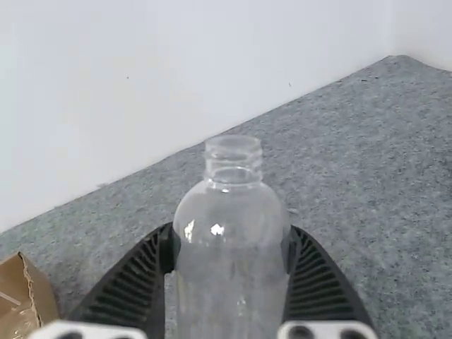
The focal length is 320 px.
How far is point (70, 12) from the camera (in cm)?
37.1
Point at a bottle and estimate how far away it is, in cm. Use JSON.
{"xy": [231, 225], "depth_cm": 11.4}
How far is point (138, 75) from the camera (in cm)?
43.3
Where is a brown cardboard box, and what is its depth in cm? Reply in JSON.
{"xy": [32, 287], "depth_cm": 27.8}
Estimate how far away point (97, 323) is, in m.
0.080
